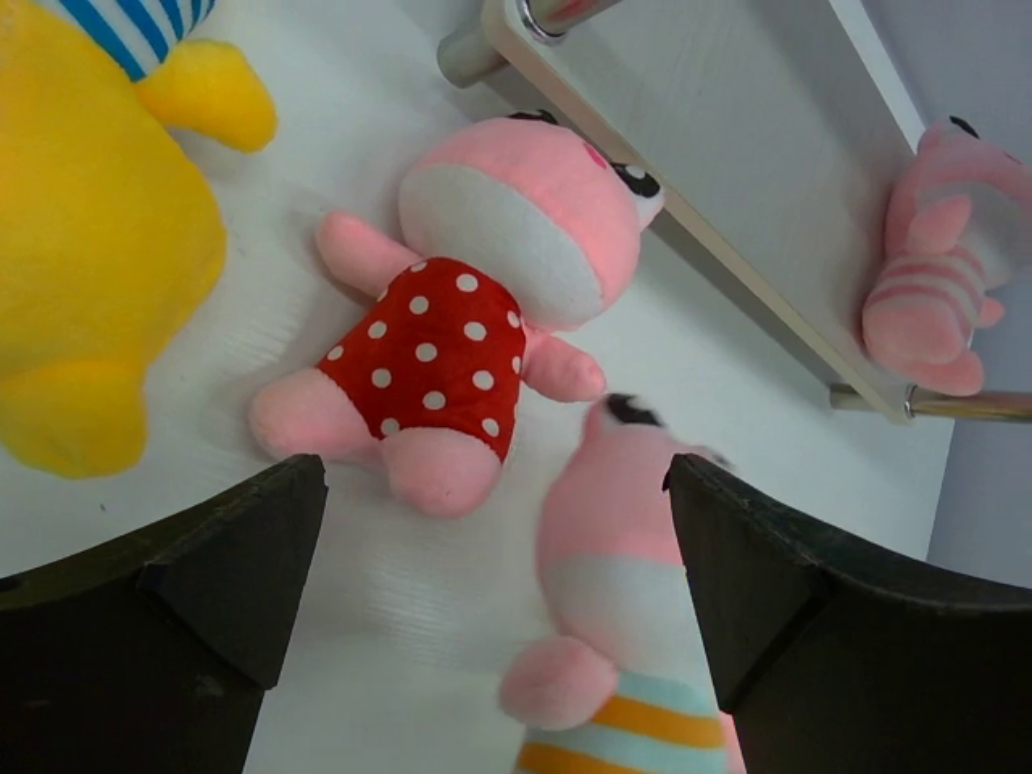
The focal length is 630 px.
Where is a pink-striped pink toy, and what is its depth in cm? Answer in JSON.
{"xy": [958, 221], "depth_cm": 41.5}
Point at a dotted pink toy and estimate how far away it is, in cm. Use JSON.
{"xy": [521, 224], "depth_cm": 24.1}
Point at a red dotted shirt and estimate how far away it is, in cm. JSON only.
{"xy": [431, 358], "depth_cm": 24.3}
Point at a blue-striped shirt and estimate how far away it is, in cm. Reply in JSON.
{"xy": [137, 31], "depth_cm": 16.9}
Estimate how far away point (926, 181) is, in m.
0.435
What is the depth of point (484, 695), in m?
0.349
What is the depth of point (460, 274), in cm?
24.8
